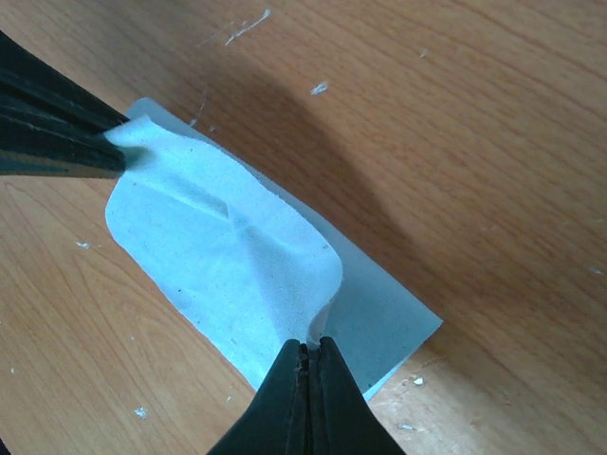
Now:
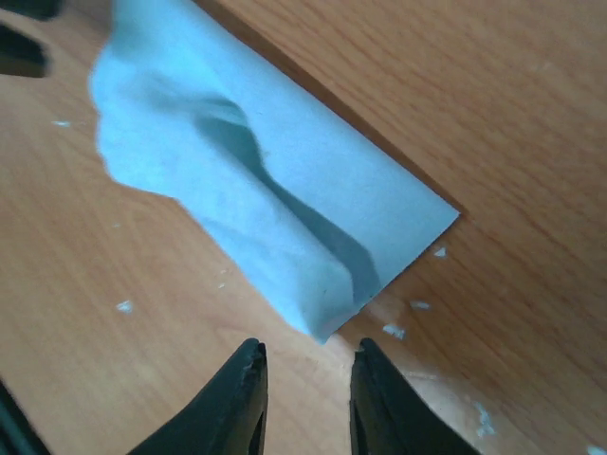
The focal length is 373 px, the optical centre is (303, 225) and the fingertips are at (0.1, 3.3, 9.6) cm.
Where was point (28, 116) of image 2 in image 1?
[53, 236]
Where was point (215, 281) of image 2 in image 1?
[223, 394]
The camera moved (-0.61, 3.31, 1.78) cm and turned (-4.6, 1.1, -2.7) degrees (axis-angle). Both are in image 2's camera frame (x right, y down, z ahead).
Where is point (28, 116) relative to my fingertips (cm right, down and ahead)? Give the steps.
In image 1: (53, 236)
Lens distortion: small
Corrected for the turn = (53, 236) rotated by (4.6, -1.1, 2.7) degrees = (42, 194)
Shift in y = 194 - 116 = 78 px
Pixels from centre = 194 - 225 = -31 px
Depth = (focal length * move down - pixels from centre * move ahead) / shift = (373 * 3.31 - (-31) * 1.78) / 78 = (1234.63 - (-55.18)) / 78 = 1289.81 / 78 = 16.5 cm
Right of the camera: about -12.3 cm
Down from the camera: about -4.9 cm
Offset = (right, down, depth) - fingertips = (-12.3, -4.9, 16.5) - (0.1, 3.3, 9.6) = (-12.4, -8.2, 6.9) cm
Between the fingers? no
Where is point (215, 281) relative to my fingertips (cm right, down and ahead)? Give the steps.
In image 1: (223, 394)
Lens distortion: small
Corrected for the turn = (223, 394) rotated by (4.6, -1.1, 2.7) degrees = (211, 356)
Shift in y = 356 - 281 = 75 px
Pixels from centre = 356 - 225 = 131 px
Depth = (focal length * move down - pixels from centre * move ahead) / shift = (373 * 3.31 - 131 * 1.78) / 75 = (1234.63 - 233.18) / 75 = 1001.45 / 75 = 13.4 cm
Right of the camera = (x - centre x) * depth / focal length = (215 - 303) * 13.4 / 373 = -3.2 cm
Down from the camera = (y - centre y) * depth / focal length = (281 - 225) * 13.4 / 373 = 2.0 cm
Offset = (right, down, depth) - fingertips = (-3.2, 2.0, 13.4) - (0.1, 3.3, 9.6) = (-3.3, -1.3, 3.8) cm
Between the fingers? no
